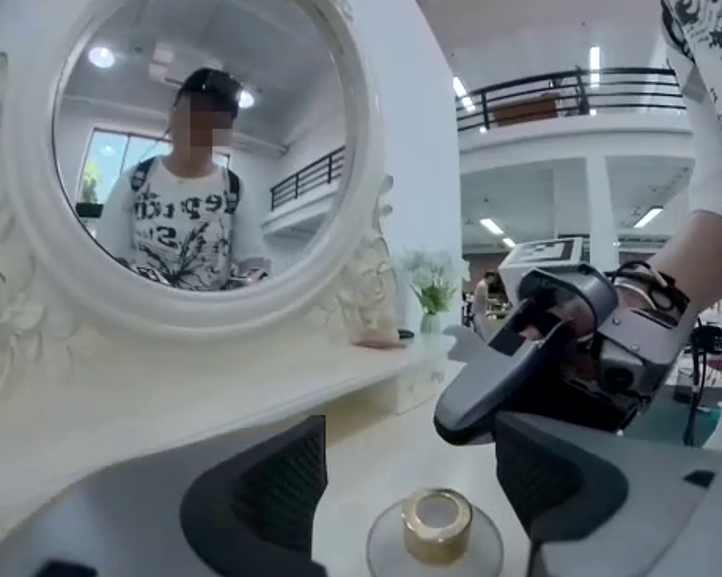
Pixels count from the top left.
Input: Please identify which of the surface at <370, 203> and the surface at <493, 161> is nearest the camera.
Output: surface at <370, 203>
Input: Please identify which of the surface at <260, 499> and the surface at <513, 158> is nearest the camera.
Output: surface at <260, 499>
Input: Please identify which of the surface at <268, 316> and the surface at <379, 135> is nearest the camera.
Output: surface at <268, 316>
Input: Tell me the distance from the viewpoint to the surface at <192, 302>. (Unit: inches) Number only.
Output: 8.9
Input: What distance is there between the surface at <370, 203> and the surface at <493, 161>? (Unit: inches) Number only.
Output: 108.7
